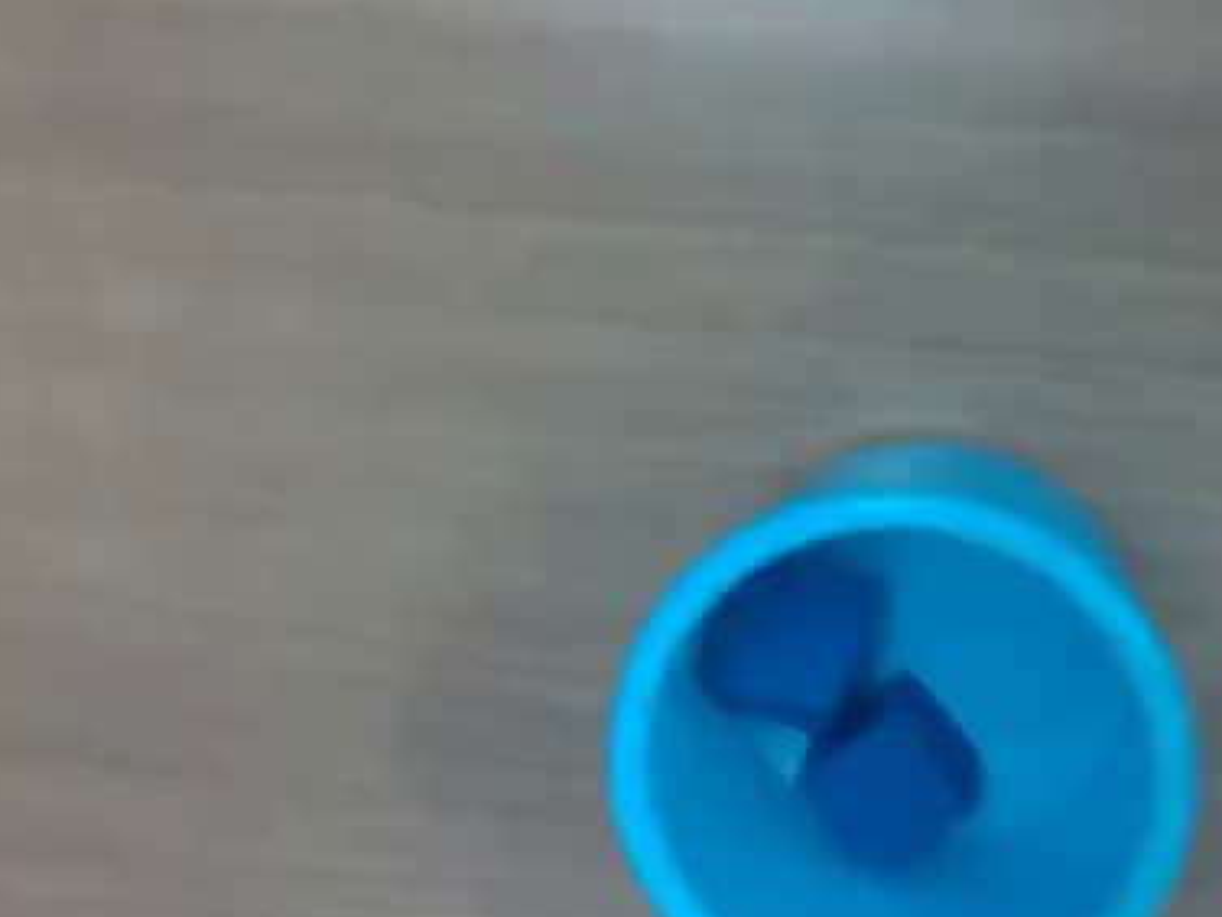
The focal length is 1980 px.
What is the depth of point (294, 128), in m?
0.39
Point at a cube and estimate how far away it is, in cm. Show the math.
Pixel: (892, 778)
Opposite edges: (832, 839), (952, 720)
Size in the image = sqrt((952 - 832)**2 + (839 - 720)**2) = 169 px
Physical size ~ 3.3 cm
Distance = focal length * physical size / size in the image = 1980 * 3.3 / 169 = 38.7 cm
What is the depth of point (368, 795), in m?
0.43
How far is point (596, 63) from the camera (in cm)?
38.5
